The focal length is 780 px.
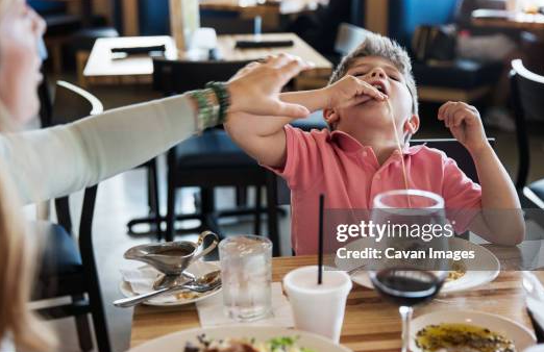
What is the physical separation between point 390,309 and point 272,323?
19 cm

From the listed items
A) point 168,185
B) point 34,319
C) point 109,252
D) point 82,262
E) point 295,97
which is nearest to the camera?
point 34,319

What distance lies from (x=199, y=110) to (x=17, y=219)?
0.52 m

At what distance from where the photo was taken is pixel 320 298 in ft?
3.53

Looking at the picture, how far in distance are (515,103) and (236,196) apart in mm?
1738

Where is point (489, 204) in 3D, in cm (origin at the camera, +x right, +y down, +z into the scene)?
(46, 6, 164)

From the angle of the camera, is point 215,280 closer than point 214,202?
Yes

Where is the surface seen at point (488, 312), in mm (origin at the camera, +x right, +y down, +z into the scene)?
(336, 213, 1215)

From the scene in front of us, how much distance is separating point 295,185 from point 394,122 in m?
0.26

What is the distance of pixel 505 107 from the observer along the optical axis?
6095 millimetres

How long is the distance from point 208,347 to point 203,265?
41 cm

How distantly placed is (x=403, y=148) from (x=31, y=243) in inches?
41.9

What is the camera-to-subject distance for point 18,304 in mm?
840

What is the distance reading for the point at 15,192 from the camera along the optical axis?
2.72ft

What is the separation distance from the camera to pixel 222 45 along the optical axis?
12.7 ft

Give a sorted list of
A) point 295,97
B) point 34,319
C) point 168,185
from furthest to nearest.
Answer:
point 168,185, point 295,97, point 34,319

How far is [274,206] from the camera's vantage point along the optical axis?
8.14 feet

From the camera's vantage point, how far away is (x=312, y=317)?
109 cm

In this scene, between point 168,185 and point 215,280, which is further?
point 168,185

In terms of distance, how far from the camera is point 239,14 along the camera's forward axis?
6.94m

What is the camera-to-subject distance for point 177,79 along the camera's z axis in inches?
112

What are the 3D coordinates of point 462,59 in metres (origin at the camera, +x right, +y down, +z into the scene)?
(1.38, -0.84, 5.65)

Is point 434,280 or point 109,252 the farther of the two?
point 109,252
